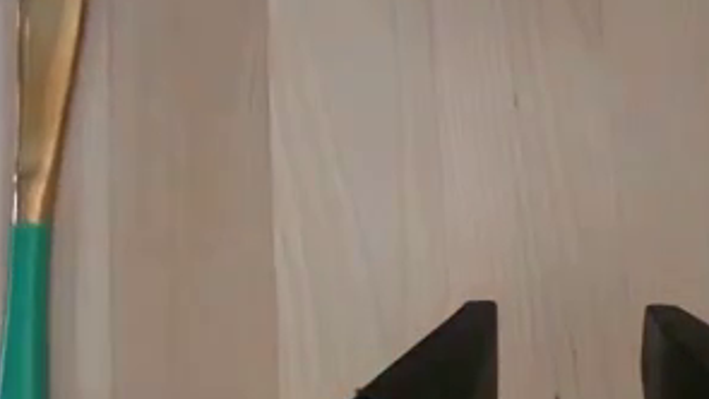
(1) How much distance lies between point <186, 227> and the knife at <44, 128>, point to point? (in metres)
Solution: 0.051 meters.
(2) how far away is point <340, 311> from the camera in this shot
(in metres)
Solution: 0.208 meters.
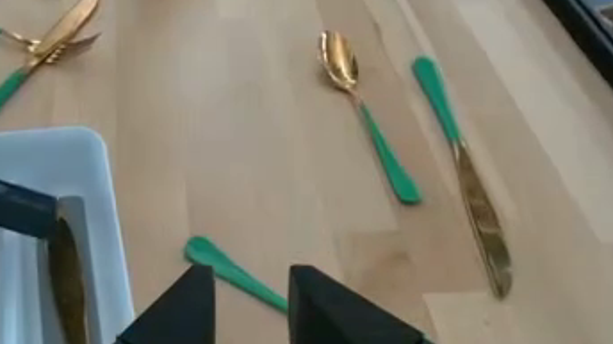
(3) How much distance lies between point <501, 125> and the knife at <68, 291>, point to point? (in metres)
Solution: 0.361 meters.
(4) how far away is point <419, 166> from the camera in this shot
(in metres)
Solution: 0.453 meters.
